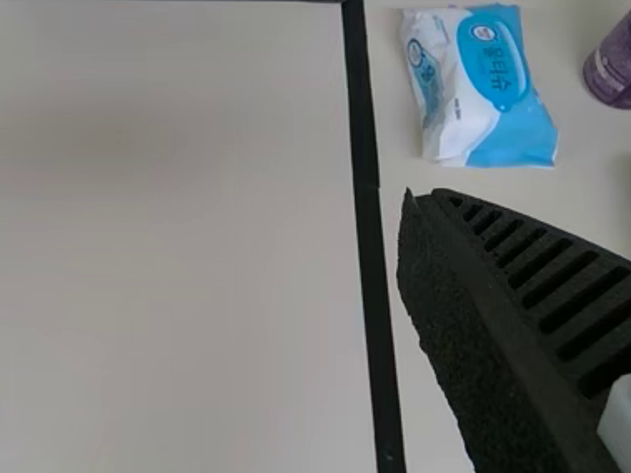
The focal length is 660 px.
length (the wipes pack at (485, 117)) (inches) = 5
